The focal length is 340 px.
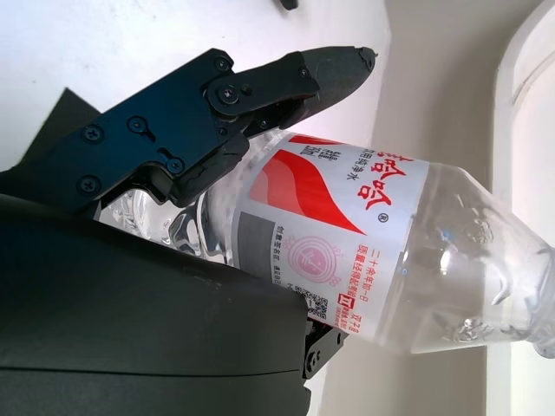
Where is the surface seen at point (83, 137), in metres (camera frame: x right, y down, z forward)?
(-0.041, -0.015, 0.070)

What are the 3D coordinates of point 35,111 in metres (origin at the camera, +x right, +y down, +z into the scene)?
(-0.141, -0.055, 0.191)

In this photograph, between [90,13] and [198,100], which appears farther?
[90,13]

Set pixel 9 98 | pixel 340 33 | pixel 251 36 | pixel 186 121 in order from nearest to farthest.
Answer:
pixel 186 121
pixel 9 98
pixel 251 36
pixel 340 33

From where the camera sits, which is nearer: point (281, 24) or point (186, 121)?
point (186, 121)

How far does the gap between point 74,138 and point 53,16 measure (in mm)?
182

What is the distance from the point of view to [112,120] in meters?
0.073

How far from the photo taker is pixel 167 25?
265mm

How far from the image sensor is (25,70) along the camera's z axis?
0.185 m

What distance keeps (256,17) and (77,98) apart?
0.231 metres

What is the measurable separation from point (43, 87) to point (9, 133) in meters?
0.033

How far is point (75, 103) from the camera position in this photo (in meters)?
0.209

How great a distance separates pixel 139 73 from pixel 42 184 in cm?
21.4

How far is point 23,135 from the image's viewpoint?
18.7 cm

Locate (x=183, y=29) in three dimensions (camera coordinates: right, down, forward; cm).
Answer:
(-8.4, -14.8, 28.0)

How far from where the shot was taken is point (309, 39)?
488 mm

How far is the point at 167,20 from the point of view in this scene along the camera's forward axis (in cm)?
26.5

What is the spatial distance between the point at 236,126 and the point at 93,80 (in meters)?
0.184

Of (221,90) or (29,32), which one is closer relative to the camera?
(221,90)

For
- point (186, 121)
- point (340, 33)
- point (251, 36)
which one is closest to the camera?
point (186, 121)

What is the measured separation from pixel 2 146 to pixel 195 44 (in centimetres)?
17.4

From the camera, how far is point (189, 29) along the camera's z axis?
285 millimetres

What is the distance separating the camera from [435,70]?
1056mm
